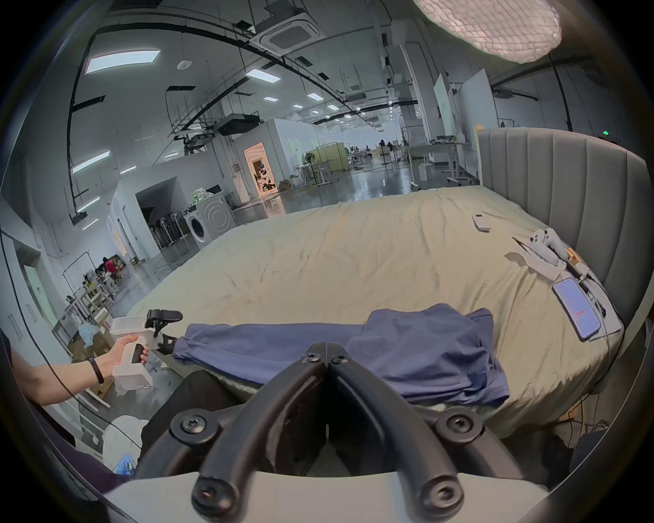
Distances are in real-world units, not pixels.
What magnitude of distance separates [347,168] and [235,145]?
455.2 cm

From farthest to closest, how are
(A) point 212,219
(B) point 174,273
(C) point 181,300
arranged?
1. (A) point 212,219
2. (B) point 174,273
3. (C) point 181,300

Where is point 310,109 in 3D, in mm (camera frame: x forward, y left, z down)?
(5945, 663, -5875)

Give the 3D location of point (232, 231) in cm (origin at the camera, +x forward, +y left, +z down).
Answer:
(148.0, 79.6, -25.3)

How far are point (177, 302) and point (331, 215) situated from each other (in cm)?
86.5

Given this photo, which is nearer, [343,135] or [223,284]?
[223,284]

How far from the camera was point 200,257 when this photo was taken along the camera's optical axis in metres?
1.109

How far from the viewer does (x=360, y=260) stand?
56.0 centimetres

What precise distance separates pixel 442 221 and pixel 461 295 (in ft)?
1.314

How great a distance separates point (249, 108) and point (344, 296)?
834.3cm

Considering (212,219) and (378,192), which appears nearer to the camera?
(212,219)

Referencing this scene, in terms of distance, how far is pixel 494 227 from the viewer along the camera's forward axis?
0.491m

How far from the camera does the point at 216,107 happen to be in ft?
16.904

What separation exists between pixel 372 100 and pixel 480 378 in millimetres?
8363

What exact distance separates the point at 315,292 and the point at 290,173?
6.782 metres

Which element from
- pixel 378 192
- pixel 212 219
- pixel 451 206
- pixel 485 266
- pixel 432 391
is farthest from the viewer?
pixel 378 192

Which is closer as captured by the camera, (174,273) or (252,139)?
(174,273)

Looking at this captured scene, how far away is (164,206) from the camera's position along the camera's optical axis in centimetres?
570.1

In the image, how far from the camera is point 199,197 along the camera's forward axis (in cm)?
245.9

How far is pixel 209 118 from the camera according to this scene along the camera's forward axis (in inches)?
200.66

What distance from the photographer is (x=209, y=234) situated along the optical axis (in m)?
2.578

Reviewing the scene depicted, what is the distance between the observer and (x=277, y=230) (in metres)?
1.059

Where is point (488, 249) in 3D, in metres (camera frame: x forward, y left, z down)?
(0.422, -0.456, -0.036)
